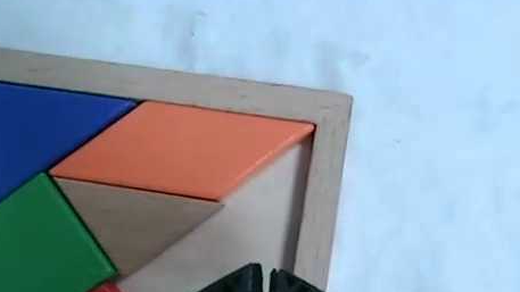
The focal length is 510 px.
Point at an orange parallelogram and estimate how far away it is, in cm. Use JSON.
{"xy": [183, 141], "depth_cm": 15.3}
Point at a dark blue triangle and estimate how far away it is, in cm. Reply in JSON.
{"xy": [25, 136], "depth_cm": 15.3}
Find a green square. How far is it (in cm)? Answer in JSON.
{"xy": [25, 255], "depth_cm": 14.7}
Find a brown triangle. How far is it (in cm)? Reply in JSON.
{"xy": [139, 222], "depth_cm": 15.0}
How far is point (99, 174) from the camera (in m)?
0.152
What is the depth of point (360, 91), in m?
0.165
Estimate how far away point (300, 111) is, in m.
0.156
